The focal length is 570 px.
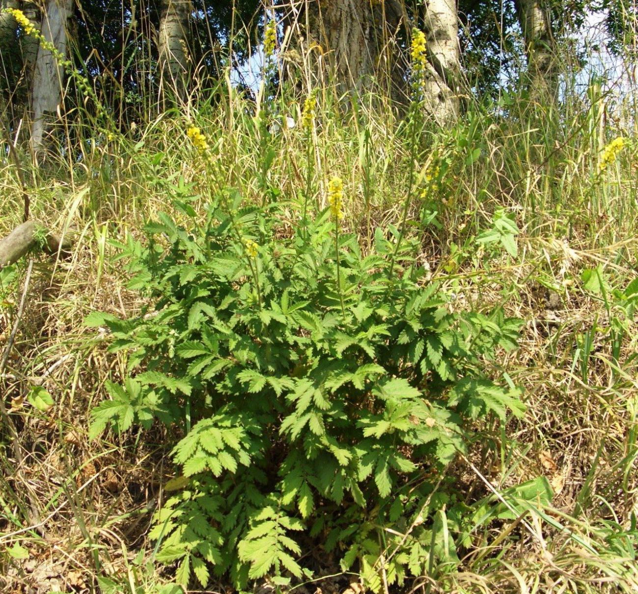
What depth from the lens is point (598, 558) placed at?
5.26ft

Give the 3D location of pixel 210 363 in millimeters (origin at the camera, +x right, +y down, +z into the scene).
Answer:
(-345, 213, 1802)

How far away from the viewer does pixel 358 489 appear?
1.78 metres

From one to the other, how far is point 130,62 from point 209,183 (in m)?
1.19

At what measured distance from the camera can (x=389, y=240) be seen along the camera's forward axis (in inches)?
109

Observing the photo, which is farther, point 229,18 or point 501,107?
point 229,18

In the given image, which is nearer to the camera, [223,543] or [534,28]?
[223,543]

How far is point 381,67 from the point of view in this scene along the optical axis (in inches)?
142

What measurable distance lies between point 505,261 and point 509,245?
0.63 metres

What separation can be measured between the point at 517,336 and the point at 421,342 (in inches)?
13.8

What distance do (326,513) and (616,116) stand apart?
2.57 meters

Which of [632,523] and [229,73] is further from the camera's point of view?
[229,73]

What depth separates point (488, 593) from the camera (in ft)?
5.53

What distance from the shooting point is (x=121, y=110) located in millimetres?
3088

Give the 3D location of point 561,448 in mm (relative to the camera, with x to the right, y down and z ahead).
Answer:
(972, 607, 2273)

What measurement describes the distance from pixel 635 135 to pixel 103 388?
9.62ft

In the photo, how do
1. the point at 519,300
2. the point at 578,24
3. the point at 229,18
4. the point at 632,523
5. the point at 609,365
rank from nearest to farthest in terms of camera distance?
the point at 632,523, the point at 609,365, the point at 519,300, the point at 578,24, the point at 229,18

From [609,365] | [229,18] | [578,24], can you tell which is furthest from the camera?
[229,18]

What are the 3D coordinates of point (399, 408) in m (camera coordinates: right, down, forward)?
(0.24, 0.34, 1.72)

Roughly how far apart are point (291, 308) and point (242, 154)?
4.84 ft

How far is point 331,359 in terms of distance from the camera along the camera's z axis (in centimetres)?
177

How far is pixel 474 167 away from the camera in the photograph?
305cm

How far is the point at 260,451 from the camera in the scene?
6.31 feet
